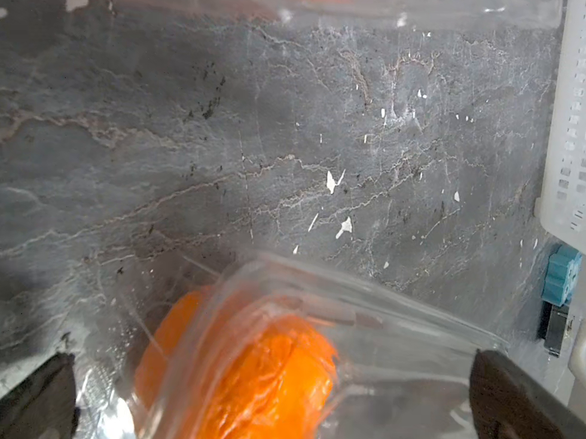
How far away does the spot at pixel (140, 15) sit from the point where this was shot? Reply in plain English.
It's 9.6 centimetres away.
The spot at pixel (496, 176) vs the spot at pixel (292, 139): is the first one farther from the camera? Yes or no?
yes
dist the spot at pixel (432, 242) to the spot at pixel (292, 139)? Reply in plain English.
It comes to 13.8 centimetres.
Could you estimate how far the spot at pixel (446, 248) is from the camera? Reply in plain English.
Roughly 26.5 centimetres.
